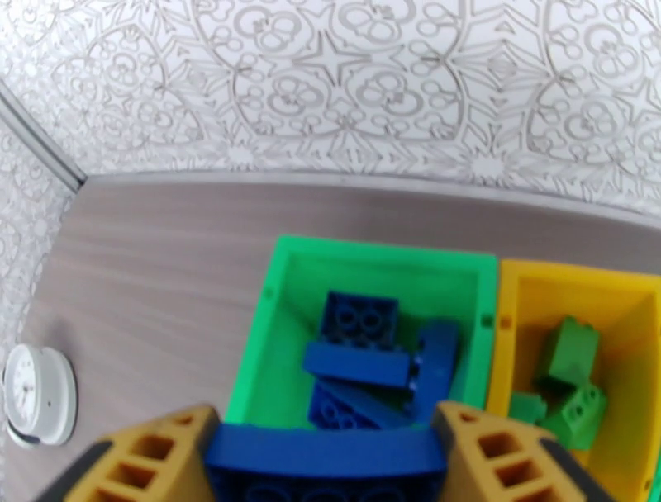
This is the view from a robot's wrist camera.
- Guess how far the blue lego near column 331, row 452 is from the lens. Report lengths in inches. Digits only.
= 3
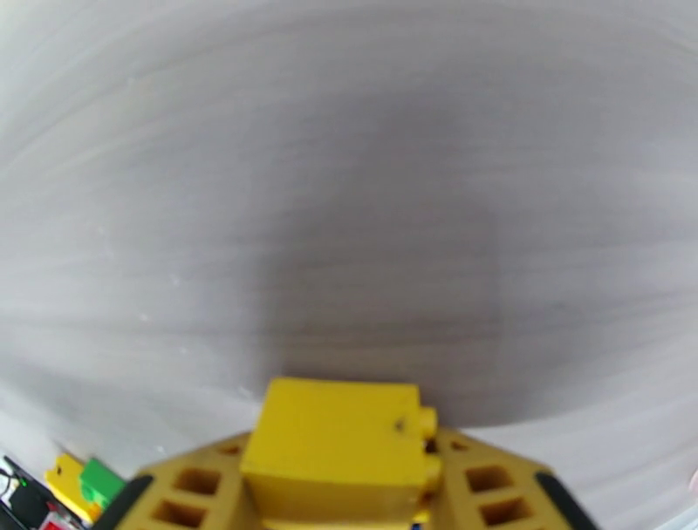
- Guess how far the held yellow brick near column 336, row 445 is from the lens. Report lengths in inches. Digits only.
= 3
